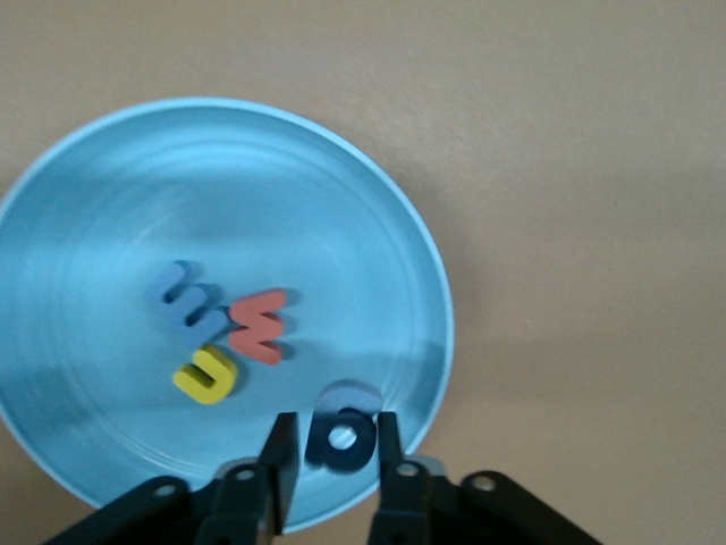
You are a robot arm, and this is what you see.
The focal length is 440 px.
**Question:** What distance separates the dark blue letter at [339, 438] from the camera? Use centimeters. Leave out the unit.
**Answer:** 14.7

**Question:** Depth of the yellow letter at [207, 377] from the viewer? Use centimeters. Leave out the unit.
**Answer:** 20.7

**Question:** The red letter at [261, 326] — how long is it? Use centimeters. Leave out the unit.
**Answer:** 3.0

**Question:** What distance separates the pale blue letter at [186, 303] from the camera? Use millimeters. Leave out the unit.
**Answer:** 193

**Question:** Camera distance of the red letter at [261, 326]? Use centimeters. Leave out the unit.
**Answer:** 19.7

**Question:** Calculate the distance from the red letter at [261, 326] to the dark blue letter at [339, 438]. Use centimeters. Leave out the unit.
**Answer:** 7.0

